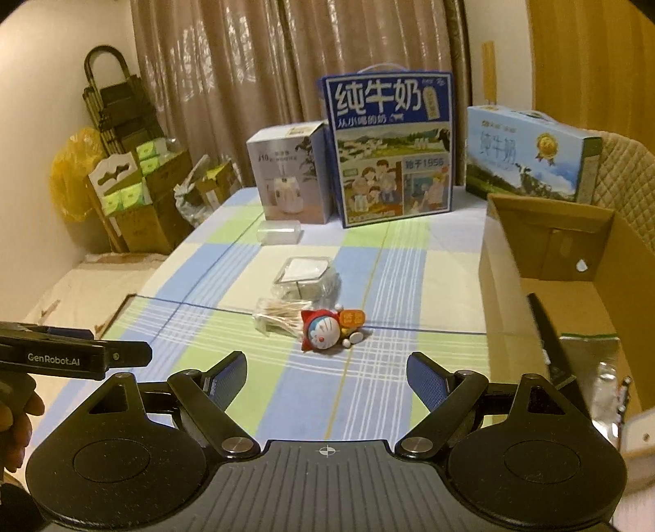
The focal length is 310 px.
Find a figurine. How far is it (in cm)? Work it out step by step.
Pixel: (324, 327)
Endpoints: (303, 329), (361, 325)
Size in the image = √((361 - 303)² + (329 - 325)²) = 58 px
Actual size ≈ 6.5 cm
Distance from the camera = focal length · actual size / size in the image = 310 · 6.5 / 58 = 34.7 cm
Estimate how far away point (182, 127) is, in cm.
156.0
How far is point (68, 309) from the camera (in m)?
0.952
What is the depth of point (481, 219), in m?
0.522
